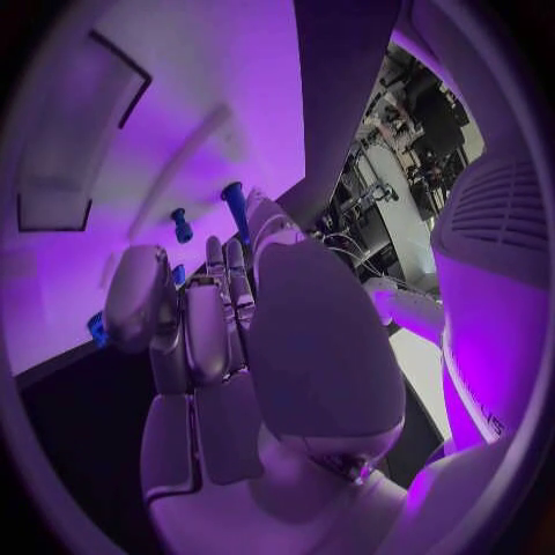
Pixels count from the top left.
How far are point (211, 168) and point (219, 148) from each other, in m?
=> Somewhere around 0.014 meters.
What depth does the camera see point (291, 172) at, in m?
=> 0.184 meters or so.
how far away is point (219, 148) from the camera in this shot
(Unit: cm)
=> Roughly 8.8 centimeters from the viewpoint.
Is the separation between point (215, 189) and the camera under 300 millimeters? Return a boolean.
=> true
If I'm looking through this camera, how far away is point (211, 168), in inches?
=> 3.8 inches.
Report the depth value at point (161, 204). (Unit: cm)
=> About 8.9 centimeters from the camera.
